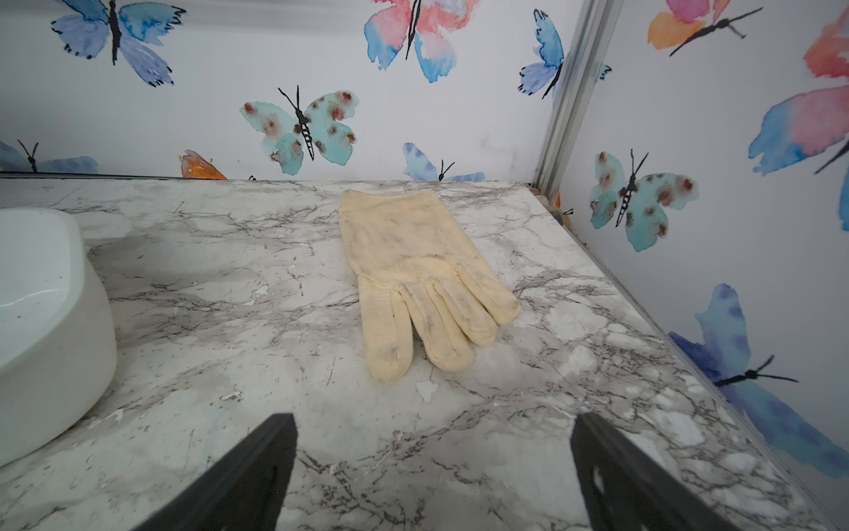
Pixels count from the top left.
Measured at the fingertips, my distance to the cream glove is 184 mm.
